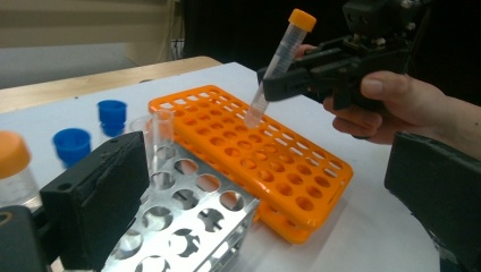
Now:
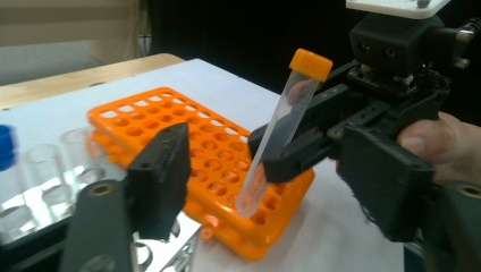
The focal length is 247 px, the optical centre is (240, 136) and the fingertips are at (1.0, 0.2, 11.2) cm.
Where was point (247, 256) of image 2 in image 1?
[291, 239]
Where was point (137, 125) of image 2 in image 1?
[191, 116]
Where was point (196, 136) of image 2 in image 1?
[243, 131]
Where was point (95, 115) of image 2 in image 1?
[155, 105]
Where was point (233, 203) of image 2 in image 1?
[280, 190]
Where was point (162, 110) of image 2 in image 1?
[211, 105]
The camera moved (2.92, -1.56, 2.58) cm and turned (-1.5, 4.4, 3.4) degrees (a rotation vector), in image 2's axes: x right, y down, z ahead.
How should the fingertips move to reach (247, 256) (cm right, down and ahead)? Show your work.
Match in image 1: (291, 239)
Lens distortion: small
Corrected for the turn = (291, 239) rotated by (1.5, -4.4, -3.4) degrees = (277, 228)
Shift in x = 277 - 247 = 30 px
Pixels from centre = 277 - 240 = 37 px
Depth = (focal length × move right - pixels from centre × move ahead) / shift = (247 × 2.92 - 37 × 2.58) / 30 = (721.24 - 95.46) / 30 = 625.78 / 30 = 20.9 cm
Right of the camera = (x - centre x) × depth / focal length = (247 - 240) × 20.9 / 247 = 0.6 cm
Down from the camera = (y - centre y) × depth / focal length = (256 - 136) × 20.9 / 247 = 10.2 cm
From the fingertips = (right, down, depth) - fingertips = (0.6, 10.2, 20.9) - (1.0, 0.2, 11.2) = (-0.4, 10.0, 9.7) cm
Is that point where the fingertips would close? no
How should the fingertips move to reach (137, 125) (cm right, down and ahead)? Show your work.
Match in image 1: (191, 116)
Lens distortion: small
Corrected for the turn = (191, 116) rotated by (1.5, -4.4, -3.4) degrees = (169, 113)
Shift in x = 169 - 137 = 32 px
Pixels from centre = 169 - 240 = -71 px
Depth = (focal length × move right - pixels from centre × move ahead) / shift = (247 × 2.92 - (-71) × 2.58) / 32 = (721.24 - (-183.18)) / 32 = 904.42 / 32 = 28.3 cm
Right of the camera = (x - centre x) × depth / focal length = (137 - 240) × 28.3 / 247 = -11.8 cm
Down from the camera = (y - centre y) × depth / focal length = (125 - 136) × 28.3 / 247 = -1.3 cm
From the fingertips = (right, down, depth) - fingertips = (-11.8, -1.3, 28.3) - (1.0, 0.2, 11.2) = (-12.8, -1.5, 17.1) cm
Is that point where the fingertips would close? no
